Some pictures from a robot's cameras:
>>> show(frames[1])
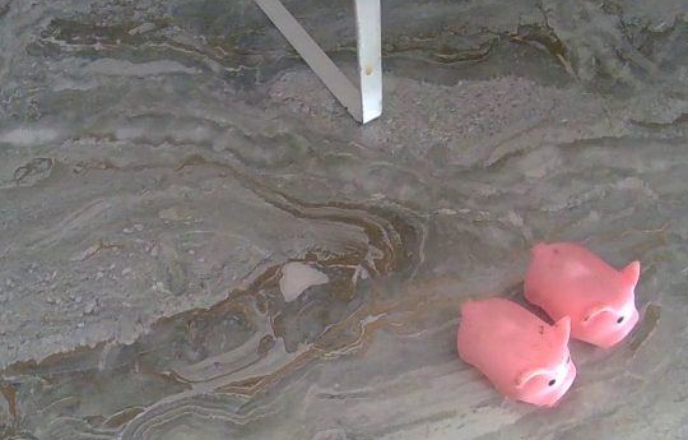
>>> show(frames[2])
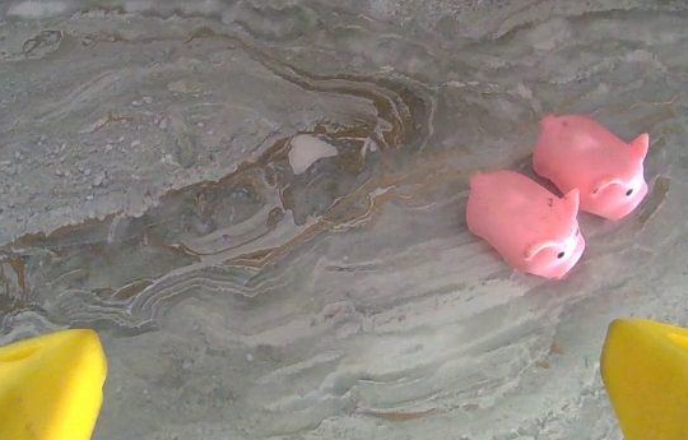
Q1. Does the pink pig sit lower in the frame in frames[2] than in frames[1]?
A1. No.

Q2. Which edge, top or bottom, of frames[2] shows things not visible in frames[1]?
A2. Bottom.

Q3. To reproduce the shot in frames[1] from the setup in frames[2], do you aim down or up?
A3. Up.

